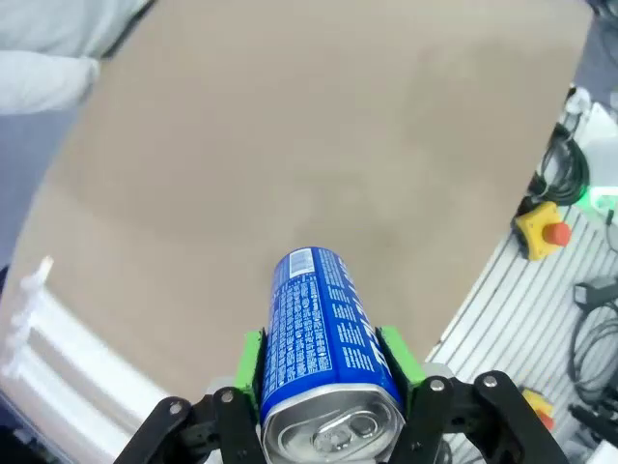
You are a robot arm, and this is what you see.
point (189, 316) distance to camera: 417 millimeters
depth to point (503, 386): 96 millimeters
dist point (347, 84) to point (533, 95): 278 millimeters
depth order point (584, 336) vs point (347, 84) - farther: Point (584, 336)
point (533, 95) distance from viewpoint: 404 millimeters
